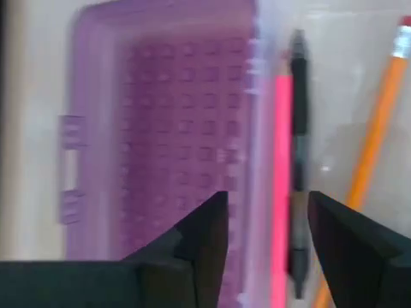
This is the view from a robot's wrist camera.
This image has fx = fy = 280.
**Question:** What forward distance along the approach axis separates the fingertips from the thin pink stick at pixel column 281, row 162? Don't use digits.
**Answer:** thirty-three millimetres

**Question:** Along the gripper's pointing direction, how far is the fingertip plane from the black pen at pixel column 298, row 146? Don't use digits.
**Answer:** thirty-five millimetres

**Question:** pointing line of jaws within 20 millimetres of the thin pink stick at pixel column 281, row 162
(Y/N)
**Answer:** Y

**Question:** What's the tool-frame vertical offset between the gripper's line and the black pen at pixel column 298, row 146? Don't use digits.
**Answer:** up by thirteen millimetres

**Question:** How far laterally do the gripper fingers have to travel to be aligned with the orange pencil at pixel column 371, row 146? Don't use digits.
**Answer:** right by fifty millimetres

